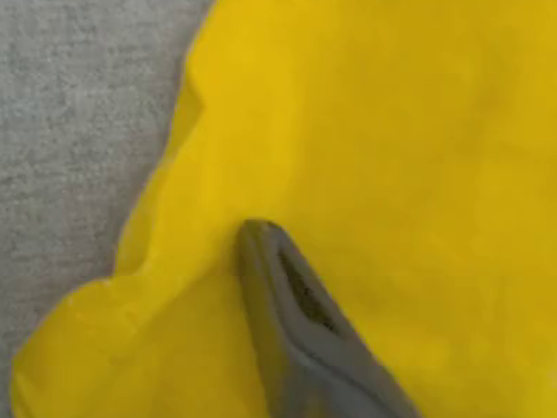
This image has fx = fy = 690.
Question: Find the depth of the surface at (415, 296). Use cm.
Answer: 10.2 cm

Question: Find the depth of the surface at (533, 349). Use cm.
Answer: 10.0 cm

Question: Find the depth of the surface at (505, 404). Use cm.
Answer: 9.9 cm

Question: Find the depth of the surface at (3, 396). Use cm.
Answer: 8.9 cm

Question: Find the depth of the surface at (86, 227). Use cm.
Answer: 9.6 cm

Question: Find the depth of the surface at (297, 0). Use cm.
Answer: 11.2 cm

